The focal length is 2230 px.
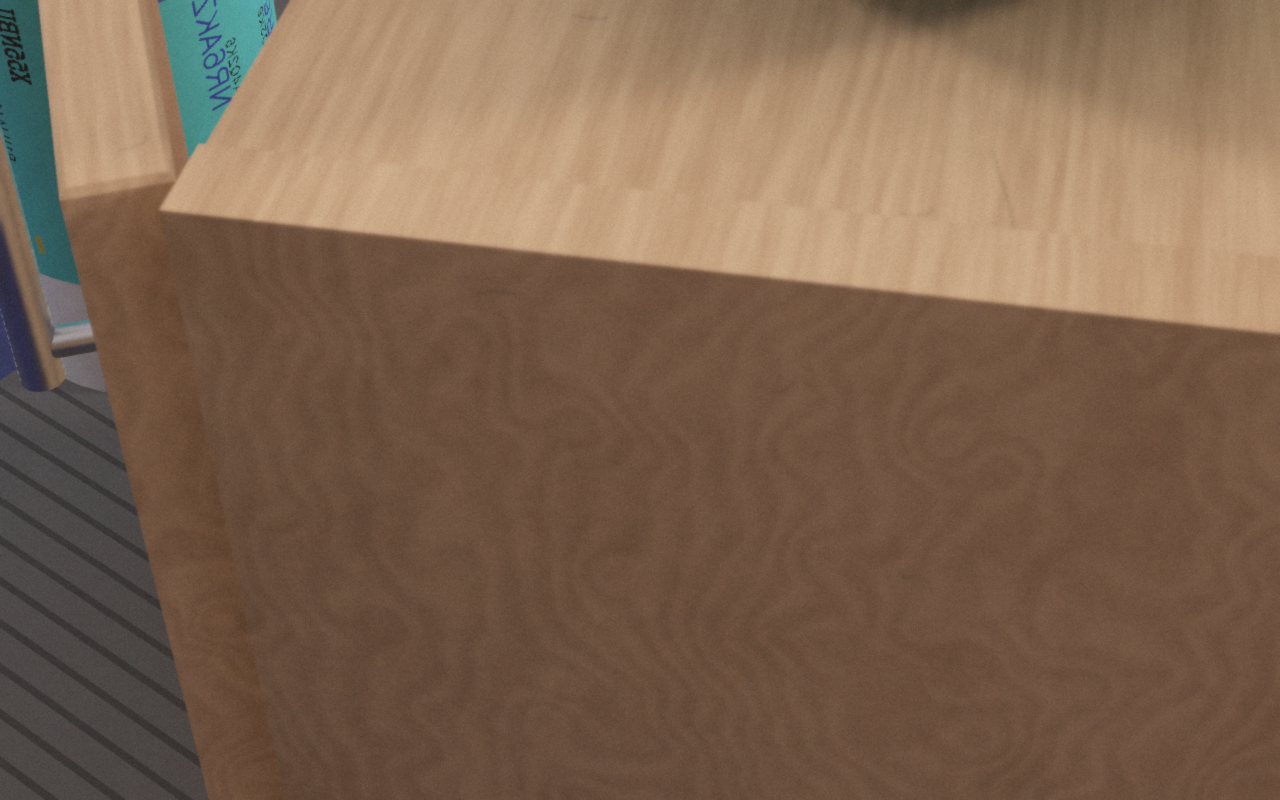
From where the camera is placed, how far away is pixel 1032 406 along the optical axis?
0.841ft

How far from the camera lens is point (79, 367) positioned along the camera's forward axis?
0.640 meters

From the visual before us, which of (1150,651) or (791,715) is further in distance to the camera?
(791,715)

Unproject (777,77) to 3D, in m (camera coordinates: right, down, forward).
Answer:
(0.017, -0.041, 0.282)

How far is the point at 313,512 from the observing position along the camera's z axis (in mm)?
294

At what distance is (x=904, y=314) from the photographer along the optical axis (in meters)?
0.251

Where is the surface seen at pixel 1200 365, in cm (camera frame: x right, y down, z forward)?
(6.2, -0.4, 24.7)

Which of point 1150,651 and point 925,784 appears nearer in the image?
point 1150,651

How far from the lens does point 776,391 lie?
26.3 cm

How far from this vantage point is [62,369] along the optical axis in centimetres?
53.9

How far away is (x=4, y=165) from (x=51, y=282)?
127 millimetres

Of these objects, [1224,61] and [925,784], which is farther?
[925,784]

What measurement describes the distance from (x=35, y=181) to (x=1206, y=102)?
0.394 m

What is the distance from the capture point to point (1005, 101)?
277 millimetres

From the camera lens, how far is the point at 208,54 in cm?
58.0

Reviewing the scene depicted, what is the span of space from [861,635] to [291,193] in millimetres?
92

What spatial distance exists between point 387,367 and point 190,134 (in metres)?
0.334

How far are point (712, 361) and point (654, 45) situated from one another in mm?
49

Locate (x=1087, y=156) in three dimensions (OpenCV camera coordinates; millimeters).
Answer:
(54, -29, 268)

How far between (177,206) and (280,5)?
2.094 m

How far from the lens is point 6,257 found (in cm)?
51.0
